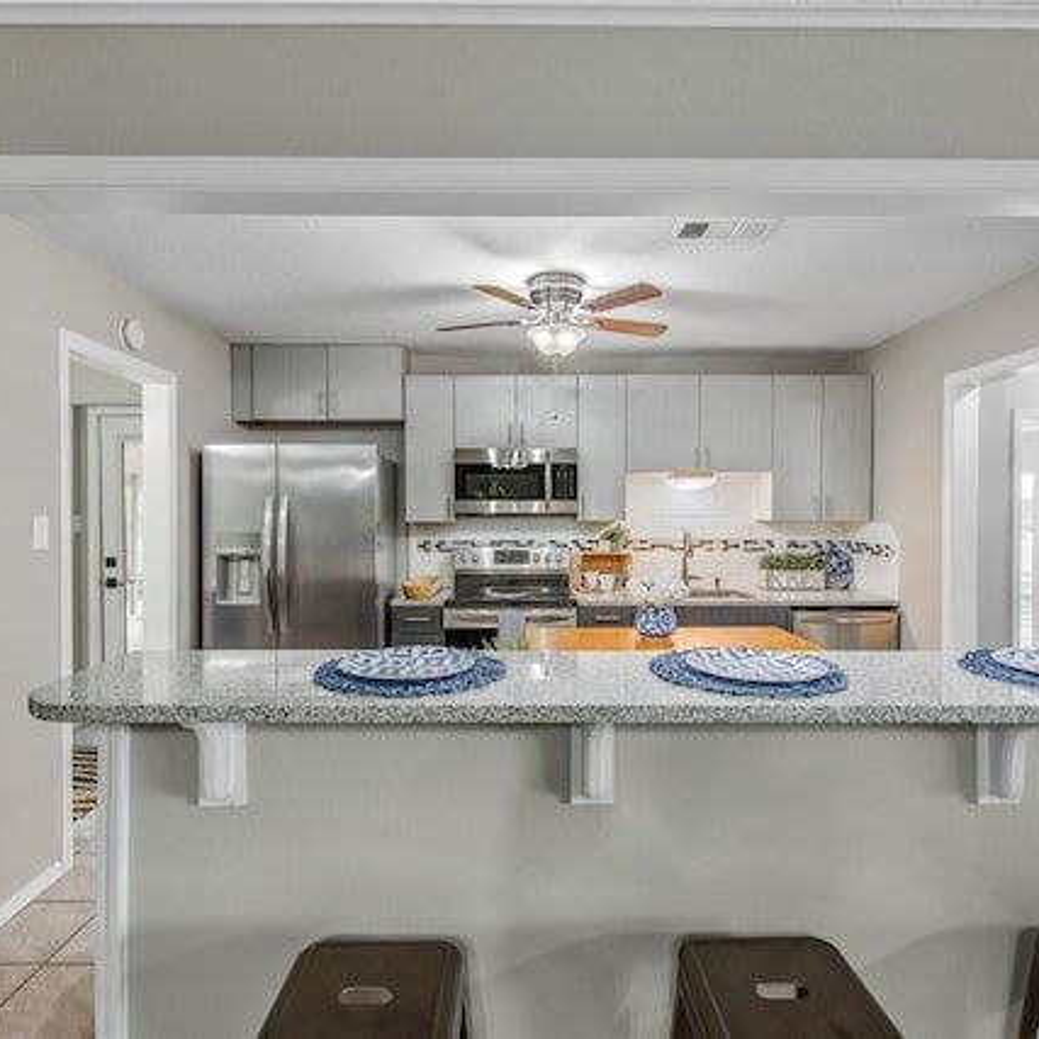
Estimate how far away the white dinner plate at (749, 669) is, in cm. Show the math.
Edges: (683, 661), (833, 670)
Actual size ≈ 28.7 cm
Size in the image = sqrt((833 - 683)^2 + (670 - 661)^2) = 150 px
Focal length ≈ 780 px
Distance from the camera = focal length * actual size / size in the image = 780 * 28.7 / 150 = 149.2 cm
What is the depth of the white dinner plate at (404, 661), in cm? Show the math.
Edges: (333, 667), (474, 662)
Actual size ≈ 26.8 cm
Size in the image = sqrt((474 - 333)^2 + (667 - 662)^2) = 141 px
Distance from the camera = focal length * actual size / size in the image = 780 * 26.8 / 141 = 148.3 cm
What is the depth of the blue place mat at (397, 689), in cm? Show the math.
Edges: (313, 681), (505, 673)
Actual size ≈ 34.3 cm
Size in the image = sqrt((505 - 313)^2 + (681 - 673)^2) = 192 px
Distance from the camera = focal length * actual size / size in the image = 780 * 34.3 / 192 = 139.3 cm
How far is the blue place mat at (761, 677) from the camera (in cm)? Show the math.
Edges: (649, 669), (846, 678)
Actual size ≈ 35.2 cm
Size in the image = sqrt((846 - 649)^2 + (678 - 669)^2) = 197 px
Distance from the camera = focal length * actual size / size in the image = 780 * 35.2 / 197 = 139.4 cm
